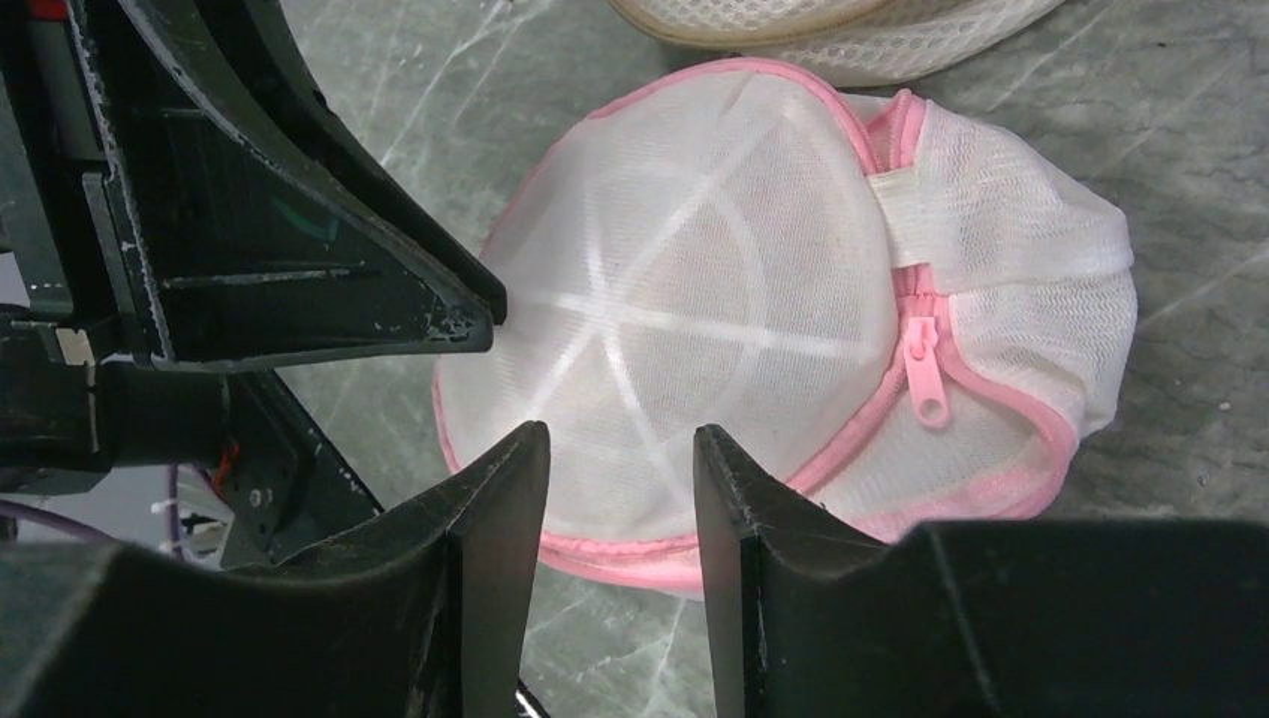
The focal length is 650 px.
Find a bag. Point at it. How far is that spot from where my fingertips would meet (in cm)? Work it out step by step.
Where the fingertips would meet: pixel (621, 438), depth ≈ 14.9 cm
Bag: pixel (808, 268), depth ≈ 16.4 cm
Ahead = object depth − fingertip depth = 16.4 − 14.9 = 1.5 cm
Right of the fingertips ≈ 4.7 cm
Down from the fingertips ≈ -4.1 cm
Distance = √(ahead² + right² + down²) = √(1.5² + 4.7² + (-4.1)²) = 6.4 cm
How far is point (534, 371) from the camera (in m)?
0.20
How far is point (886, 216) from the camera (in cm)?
15.8
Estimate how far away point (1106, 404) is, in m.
0.14
